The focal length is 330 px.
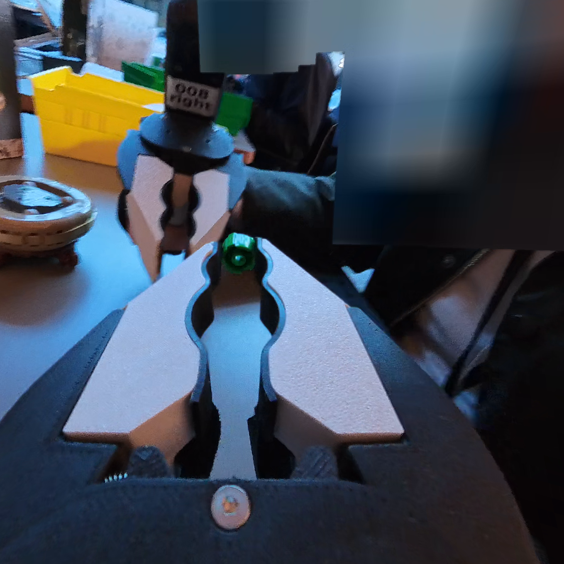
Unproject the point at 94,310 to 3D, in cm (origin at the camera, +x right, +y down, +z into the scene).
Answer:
(-15.3, 2.3, 25.1)

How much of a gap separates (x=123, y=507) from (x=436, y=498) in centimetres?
5.0

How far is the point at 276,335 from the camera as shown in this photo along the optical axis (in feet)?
0.285

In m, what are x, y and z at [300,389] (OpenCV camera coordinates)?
(0.003, 0.023, 0.074)

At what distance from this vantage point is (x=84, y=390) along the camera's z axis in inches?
2.67

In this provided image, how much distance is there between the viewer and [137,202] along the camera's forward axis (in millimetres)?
194

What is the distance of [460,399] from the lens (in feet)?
1.095

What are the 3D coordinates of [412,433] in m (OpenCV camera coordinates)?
(0.024, 0.029, 0.068)

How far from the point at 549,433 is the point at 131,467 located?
0.274m

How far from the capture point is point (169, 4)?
0.619 feet

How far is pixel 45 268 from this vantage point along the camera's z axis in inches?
10.59

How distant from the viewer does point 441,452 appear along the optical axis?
0.066m

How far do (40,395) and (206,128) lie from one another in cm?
24.8

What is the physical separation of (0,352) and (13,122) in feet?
1.237

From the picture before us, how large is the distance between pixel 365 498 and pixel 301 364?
0.100 feet

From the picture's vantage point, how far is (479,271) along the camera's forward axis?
34.3cm

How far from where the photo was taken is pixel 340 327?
91mm
